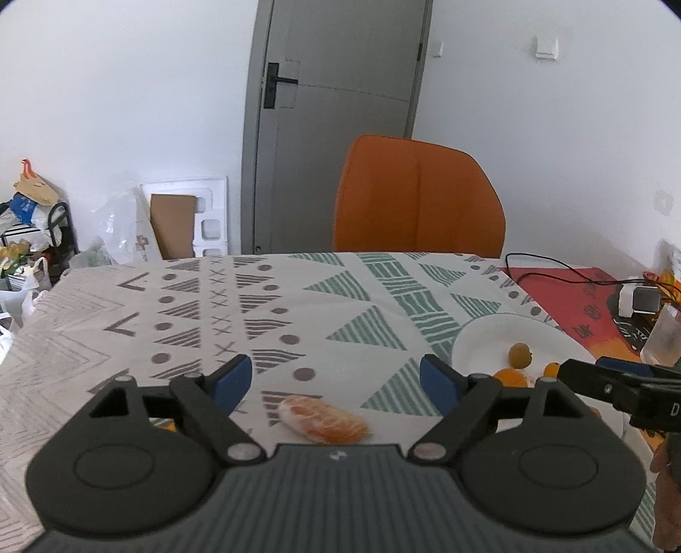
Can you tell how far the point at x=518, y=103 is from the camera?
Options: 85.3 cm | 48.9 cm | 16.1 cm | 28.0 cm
85.3 cm

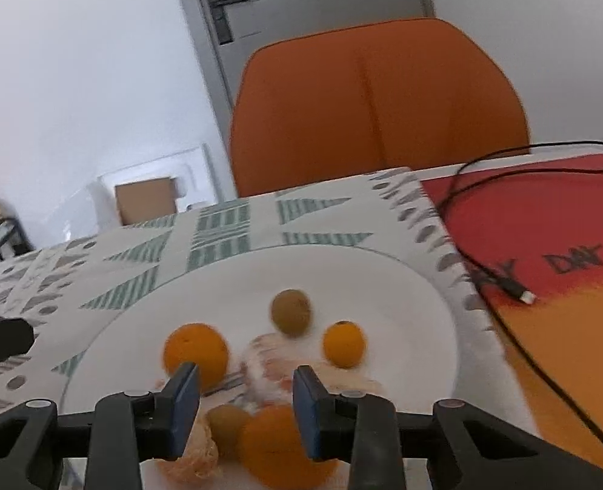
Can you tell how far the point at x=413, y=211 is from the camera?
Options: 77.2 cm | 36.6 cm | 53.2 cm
36.6 cm

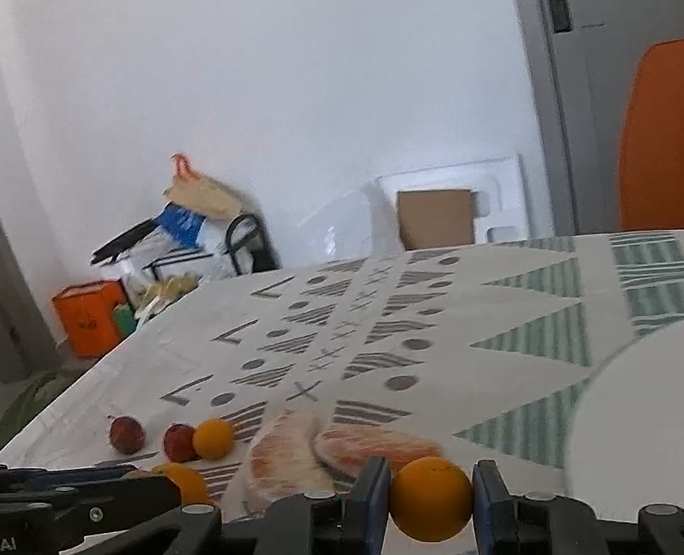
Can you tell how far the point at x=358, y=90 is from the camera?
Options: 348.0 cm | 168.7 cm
168.7 cm

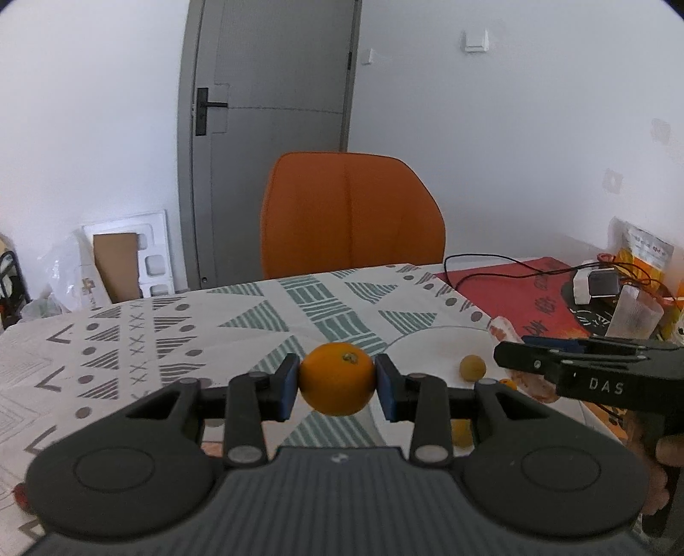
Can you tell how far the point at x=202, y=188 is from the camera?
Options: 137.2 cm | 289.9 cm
137.2 cm

